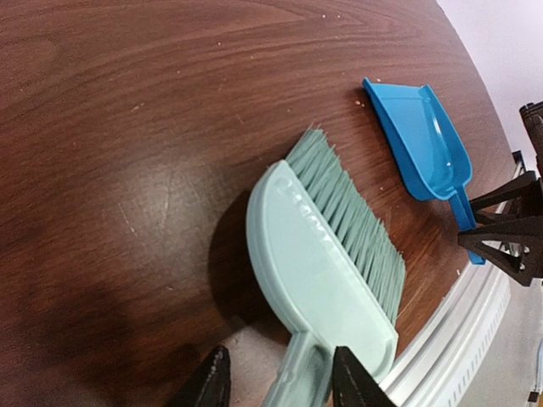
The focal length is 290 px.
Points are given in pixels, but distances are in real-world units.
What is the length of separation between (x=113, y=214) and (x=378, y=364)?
0.148 metres

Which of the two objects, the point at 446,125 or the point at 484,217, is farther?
the point at 446,125

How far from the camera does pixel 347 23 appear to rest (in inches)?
8.97

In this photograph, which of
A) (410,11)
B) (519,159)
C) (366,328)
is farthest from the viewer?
(519,159)

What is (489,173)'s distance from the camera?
1.087 feet

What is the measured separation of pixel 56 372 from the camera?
0.084 metres

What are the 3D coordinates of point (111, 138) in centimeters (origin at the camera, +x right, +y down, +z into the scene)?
(-7.5, -3.1, 11.8)

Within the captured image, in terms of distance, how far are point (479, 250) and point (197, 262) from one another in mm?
217

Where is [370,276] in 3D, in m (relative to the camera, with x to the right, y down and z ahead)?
(0.059, 0.043, 0.160)

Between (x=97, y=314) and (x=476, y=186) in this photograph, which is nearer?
(x=97, y=314)

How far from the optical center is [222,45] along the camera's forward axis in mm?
158

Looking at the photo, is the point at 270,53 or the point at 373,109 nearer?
the point at 270,53

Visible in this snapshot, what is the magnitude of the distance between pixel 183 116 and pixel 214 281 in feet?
0.273

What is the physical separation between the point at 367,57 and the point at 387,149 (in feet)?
0.306

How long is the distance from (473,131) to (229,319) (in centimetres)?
40.1

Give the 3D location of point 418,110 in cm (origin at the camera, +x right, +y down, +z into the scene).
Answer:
(14.2, -9.2, 24.2)

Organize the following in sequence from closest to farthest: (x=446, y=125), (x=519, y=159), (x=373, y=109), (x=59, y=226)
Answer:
(x=59, y=226), (x=373, y=109), (x=446, y=125), (x=519, y=159)

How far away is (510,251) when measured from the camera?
18.3 centimetres

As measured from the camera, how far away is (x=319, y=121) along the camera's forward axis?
18.0cm

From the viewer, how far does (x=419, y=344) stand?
0.189 metres

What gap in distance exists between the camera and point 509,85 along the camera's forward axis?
1.380 ft

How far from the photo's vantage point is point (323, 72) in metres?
0.194

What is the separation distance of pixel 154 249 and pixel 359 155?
0.478 ft
